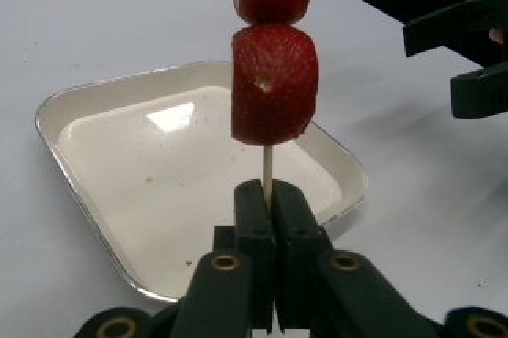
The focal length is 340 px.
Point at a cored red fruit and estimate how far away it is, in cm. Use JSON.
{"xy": [274, 80], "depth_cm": 8.1}
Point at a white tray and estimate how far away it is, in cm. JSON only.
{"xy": [154, 164], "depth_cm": 19.5}
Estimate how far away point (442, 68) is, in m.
0.38
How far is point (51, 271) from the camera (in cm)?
14.6
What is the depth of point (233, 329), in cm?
5.4
